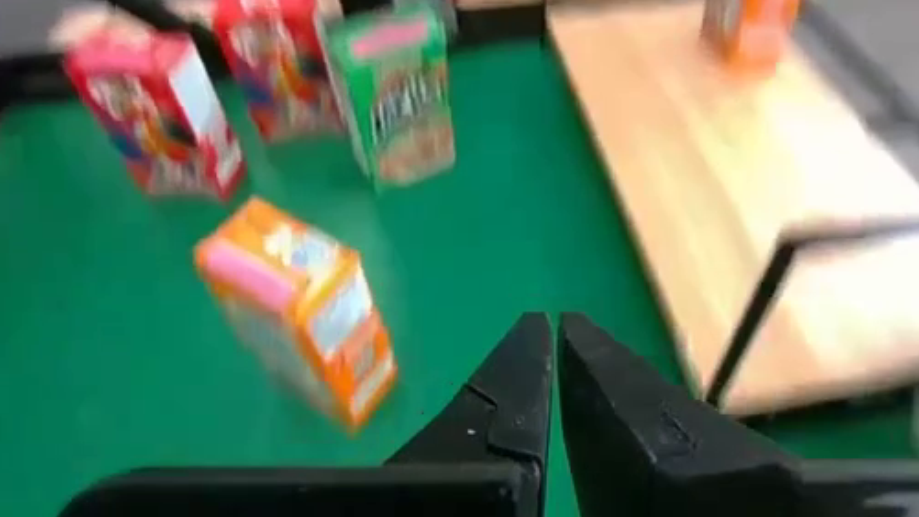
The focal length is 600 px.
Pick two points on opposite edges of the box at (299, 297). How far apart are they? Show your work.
Physical span ≈ 13.0 cm
Opposite edges: (229, 221), (386, 391)
Span in pixels = sqrt((386 - 229)^2 + (391 - 221)^2) = 231 px
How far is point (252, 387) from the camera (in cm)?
37.0
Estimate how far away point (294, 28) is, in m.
0.448
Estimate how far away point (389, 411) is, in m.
0.356
